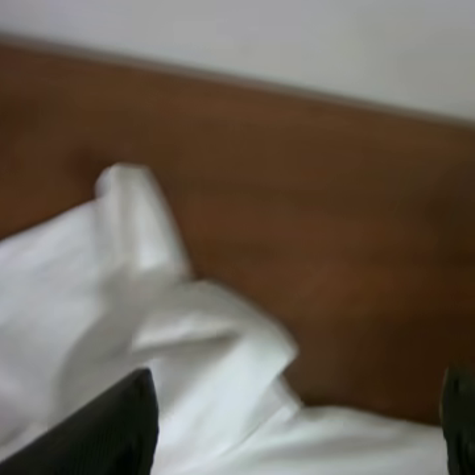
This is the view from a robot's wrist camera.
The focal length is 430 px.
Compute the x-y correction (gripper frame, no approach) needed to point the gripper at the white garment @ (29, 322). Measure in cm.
left by 12.6cm, down by 5.0cm
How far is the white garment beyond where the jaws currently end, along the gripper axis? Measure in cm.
~8.9cm
